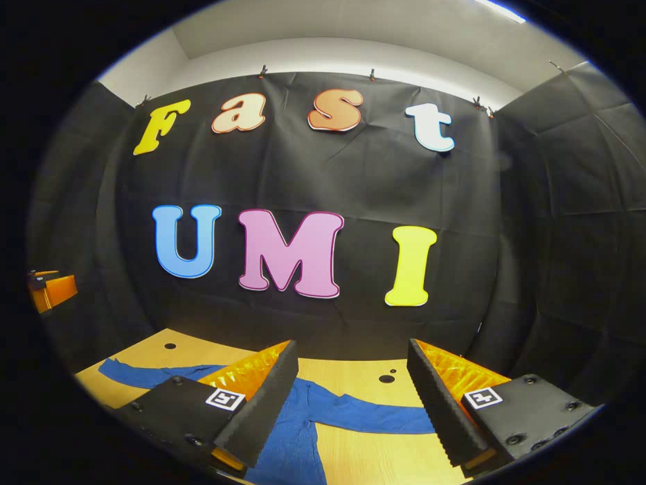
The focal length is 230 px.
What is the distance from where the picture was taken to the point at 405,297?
711mm

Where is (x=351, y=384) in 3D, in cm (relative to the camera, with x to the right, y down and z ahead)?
(7.7, 53.5, 58.9)

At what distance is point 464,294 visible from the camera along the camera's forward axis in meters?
0.71

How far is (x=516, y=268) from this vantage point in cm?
62.0

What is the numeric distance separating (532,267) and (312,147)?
0.96m

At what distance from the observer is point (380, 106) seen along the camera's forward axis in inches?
28.57

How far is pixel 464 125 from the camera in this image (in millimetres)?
716

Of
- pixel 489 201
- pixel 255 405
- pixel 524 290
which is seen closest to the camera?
pixel 255 405

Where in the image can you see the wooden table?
(384,464)

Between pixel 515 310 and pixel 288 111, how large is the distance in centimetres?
126.0

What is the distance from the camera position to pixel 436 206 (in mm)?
715

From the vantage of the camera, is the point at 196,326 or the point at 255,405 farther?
the point at 196,326

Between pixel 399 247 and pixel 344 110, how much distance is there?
634mm

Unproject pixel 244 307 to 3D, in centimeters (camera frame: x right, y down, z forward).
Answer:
(-29.6, 26.4, 74.4)

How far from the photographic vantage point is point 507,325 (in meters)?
0.58

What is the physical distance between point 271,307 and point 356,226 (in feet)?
1.42

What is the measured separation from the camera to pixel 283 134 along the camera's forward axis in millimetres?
699

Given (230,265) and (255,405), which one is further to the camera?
(230,265)
